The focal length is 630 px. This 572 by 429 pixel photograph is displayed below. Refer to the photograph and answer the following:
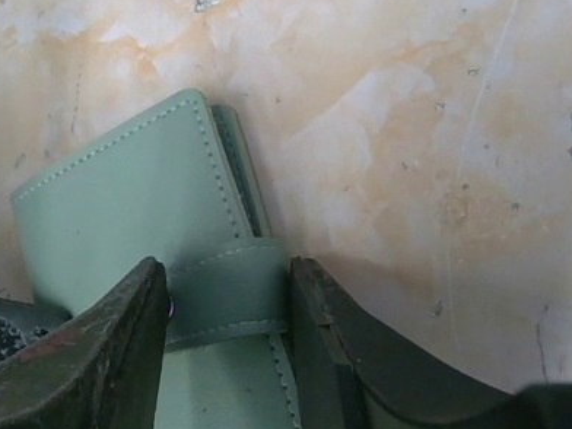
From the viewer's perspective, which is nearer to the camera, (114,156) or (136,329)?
(136,329)

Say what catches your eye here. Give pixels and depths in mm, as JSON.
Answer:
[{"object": "card holder", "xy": [140, 194], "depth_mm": 161}]

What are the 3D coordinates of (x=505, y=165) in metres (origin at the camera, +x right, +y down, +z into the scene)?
(0.045, -0.010, 0.134)

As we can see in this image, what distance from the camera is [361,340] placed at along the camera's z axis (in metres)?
0.096

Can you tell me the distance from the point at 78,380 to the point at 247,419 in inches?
3.06

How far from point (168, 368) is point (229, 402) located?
0.060 ft

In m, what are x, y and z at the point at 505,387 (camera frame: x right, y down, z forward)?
(0.045, 0.035, 0.134)

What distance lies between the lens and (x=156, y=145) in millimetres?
159

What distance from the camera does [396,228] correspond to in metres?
0.145

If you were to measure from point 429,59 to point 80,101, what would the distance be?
10.9cm

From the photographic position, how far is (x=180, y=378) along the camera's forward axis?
0.513 ft

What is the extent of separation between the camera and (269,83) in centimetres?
16.1

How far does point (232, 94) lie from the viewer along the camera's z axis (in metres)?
0.166

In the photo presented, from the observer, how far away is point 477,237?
0.136 meters

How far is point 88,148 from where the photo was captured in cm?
16.9

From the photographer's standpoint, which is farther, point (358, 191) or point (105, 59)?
point (105, 59)

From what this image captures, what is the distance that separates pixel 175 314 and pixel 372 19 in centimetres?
8.4

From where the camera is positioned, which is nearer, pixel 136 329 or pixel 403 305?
pixel 136 329
